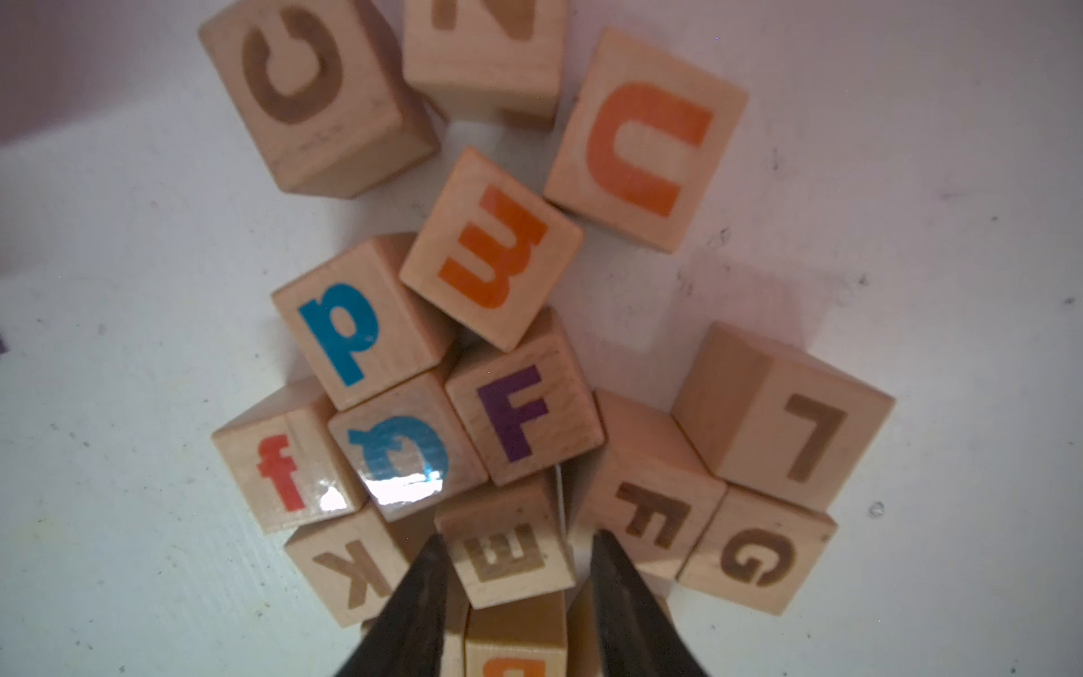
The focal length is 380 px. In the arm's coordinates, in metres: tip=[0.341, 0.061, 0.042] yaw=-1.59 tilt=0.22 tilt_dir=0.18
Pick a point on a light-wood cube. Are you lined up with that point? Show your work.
Light-wood cube: pixel (656, 114)
Going straight down, the gripper lands at: (528, 546)
Gap right in the picture: about 0.024 m
Gap up in the picture: about 0.093 m
Picture right, in the arm's axes = (cos(yaw), sin(yaw)) = (cos(-1.59), sin(-1.59)) = (-0.019, -1.000)
Picture up, in the arm's axes = (-sin(yaw), cos(yaw)) = (1.000, -0.019)
Move = gap right * picture right + gap up * picture up = 0.024 * (-0.019, -1.000) + 0.093 * (1.000, -0.019) = (0.093, -0.026) m
Goal = tip + move = (0.341, 0.061) + (0.093, -0.026) = (0.434, 0.035) m
Length of the move = sqrt(0.093^2 + (-0.026)^2) = 0.097 m
Lined up (within 0.02 m)? 0.097 >= 0.02, so no
